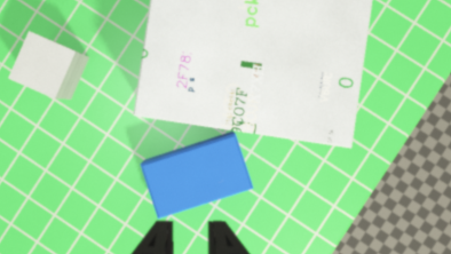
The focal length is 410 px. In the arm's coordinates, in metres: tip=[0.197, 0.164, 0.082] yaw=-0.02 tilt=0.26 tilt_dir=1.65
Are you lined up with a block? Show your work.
Block: at (196, 174)
Going straight down, the gripper lands at: (194, 187)
Offset right in the image ≈ 0.001 m
Offset up in the image ≈ 0.006 m
Image right, in the arm's axes = (cos(yaw), sin(yaw)) = (cos(-0.02), sin(-0.02)) = (1.000, -0.020)
Image up, in the arm's axes = (-sin(yaw), cos(yaw)) = (0.020, 1.000)
Move = offset right · image right + offset up · image up = 0.001 · (1.000, -0.020) + 0.006 · (0.020, 1.000) = (0.001, 0.006) m
Target = tip + move = (0.197, 0.164) + (0.001, 0.006) = (0.198, 0.170) m
Distance to move = √(0.001² + 0.006²) = 0.006 m
Lined up (within 0.02 m)? 0.006 < 0.02, so yes
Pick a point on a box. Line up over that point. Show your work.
Box: at (259, 18)
Going straight down, the gripper lands at: (194, 187)
Offset right in the image ≈ 0.027 m
Offset up in the image ≈ 0.076 m
Image right, in the arm's axes = (cos(yaw), sin(yaw)) = (cos(-0.02), sin(-0.02)) = (1.000, -0.020)
Image up, in the arm's axes = (-sin(yaw), cos(yaw)) = (0.020, 1.000)
Move = offset right · image right + offset up · image up = 0.027 · (1.000, -0.020) + 0.076 · (0.020, 1.000) = (0.029, 0.075) m
Target = tip + move = (0.197, 0.164) + (0.029, 0.075) = (0.226, 0.239) m
Distance to move = √(0.029² + 0.075²) = 0.080 m
Lined up before the move (within 0.02 m)? 0.080 ≥ 0.02, so no
